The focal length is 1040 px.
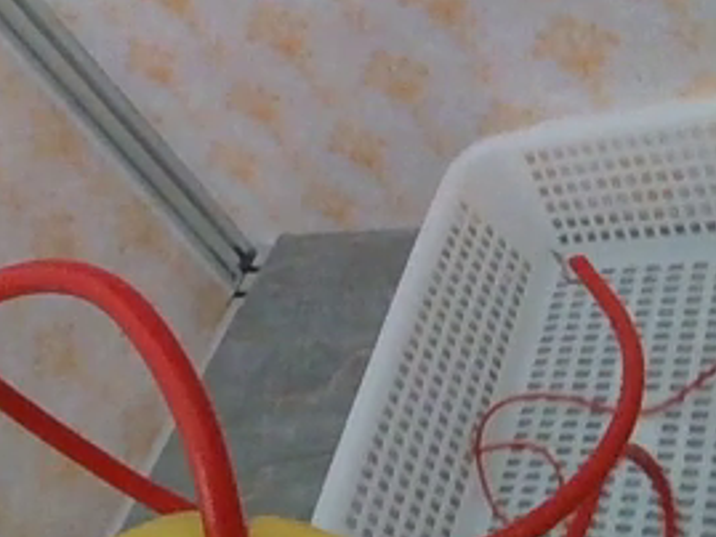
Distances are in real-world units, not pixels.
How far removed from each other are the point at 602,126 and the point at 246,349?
0.370 metres

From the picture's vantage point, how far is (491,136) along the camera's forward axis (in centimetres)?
74.4

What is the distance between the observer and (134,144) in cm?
91.8

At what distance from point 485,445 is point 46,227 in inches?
16.47

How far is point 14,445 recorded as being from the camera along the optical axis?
0.848 metres

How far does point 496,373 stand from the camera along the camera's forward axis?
2.367 feet

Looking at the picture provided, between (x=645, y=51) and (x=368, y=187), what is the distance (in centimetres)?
29.0

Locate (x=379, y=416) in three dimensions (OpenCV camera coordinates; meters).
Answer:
(0.011, 0.088, 0.642)

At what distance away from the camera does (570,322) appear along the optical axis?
2.405 ft

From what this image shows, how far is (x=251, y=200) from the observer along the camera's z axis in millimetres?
967

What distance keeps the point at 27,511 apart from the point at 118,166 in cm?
31.0

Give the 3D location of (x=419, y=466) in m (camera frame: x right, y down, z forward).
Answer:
(0.036, 0.120, 0.656)

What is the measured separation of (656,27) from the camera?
0.637 metres

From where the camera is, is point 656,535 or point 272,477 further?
point 272,477

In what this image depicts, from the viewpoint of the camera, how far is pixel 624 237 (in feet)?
2.441

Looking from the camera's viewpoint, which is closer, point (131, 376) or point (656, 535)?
point (656, 535)

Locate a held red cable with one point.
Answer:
[83, 309]

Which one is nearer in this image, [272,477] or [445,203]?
[445,203]
